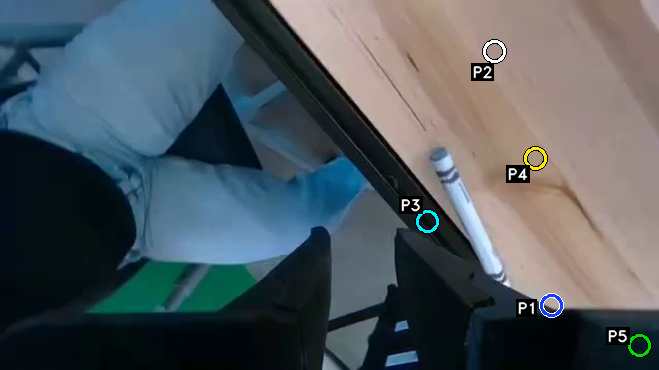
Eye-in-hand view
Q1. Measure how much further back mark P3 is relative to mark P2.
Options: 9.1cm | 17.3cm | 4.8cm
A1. 4.8cm

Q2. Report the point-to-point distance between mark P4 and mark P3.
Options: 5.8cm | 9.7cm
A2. 5.8cm

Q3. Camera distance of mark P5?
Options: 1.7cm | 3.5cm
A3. 3.5cm

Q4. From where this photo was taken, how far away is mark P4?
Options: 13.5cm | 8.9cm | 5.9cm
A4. 13.5cm

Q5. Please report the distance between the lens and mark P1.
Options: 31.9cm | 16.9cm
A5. 16.9cm

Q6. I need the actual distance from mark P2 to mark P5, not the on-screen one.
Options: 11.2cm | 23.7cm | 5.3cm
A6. 11.2cm

